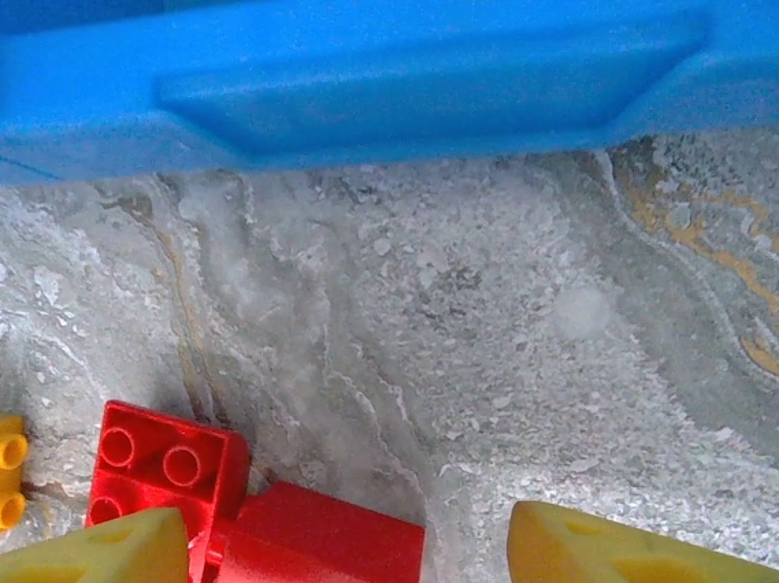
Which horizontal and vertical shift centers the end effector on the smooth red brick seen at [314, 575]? 0.6 centimeters to the left, 1.3 centimeters down
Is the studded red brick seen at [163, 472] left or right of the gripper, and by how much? 4.2 centimeters to the left
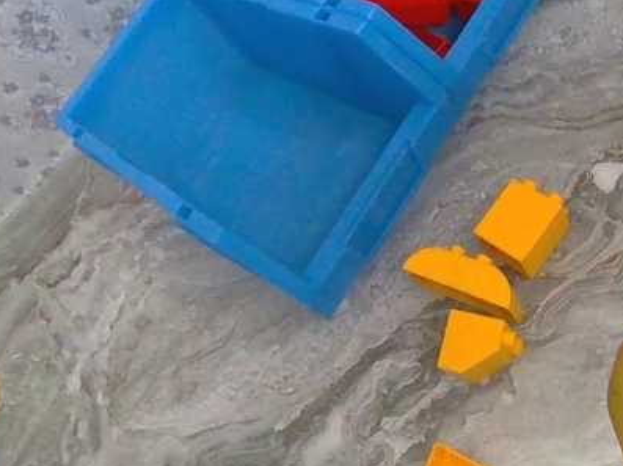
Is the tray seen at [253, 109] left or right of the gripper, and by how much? 3.7 centimeters to the left
